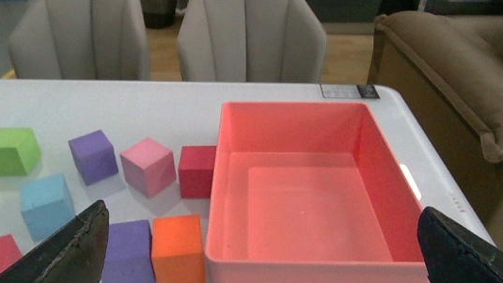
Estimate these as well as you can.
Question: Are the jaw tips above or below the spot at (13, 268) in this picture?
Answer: In the picture, the jaw tips are above the spot at (13, 268).

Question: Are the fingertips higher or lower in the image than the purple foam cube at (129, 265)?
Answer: The fingertips are higher in the image.

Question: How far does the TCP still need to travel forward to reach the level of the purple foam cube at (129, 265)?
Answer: Around 21.9 cm forward.

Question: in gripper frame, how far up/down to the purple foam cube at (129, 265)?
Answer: You'd move 27.7 cm down.

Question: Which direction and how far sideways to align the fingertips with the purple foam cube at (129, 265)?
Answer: It comes to 12.7 cm left.

